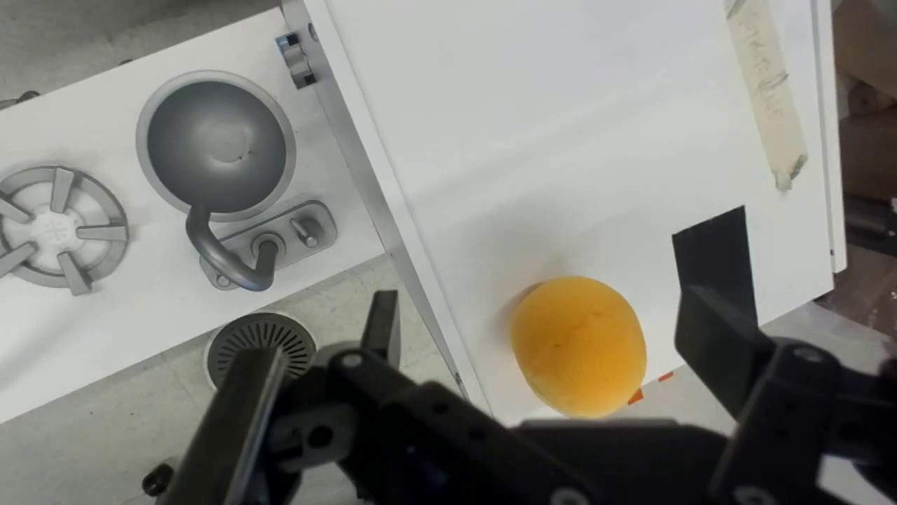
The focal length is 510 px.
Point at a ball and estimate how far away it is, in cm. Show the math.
Pixel: (579, 347)
Opposite edges: (522, 373), (637, 320)
Size in pixels = √((637 − 522)² + (373 − 320)²) = 127 px
Actual size ≈ 6.1 cm
Depth = focal length × actual size / size in pixels = 510 × 6.1 / 127 = 24.5 cm
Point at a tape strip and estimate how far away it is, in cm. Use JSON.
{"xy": [767, 91], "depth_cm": 28.3}
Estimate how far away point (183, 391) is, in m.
1.130
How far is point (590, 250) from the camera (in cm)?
28.8
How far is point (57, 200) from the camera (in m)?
0.532
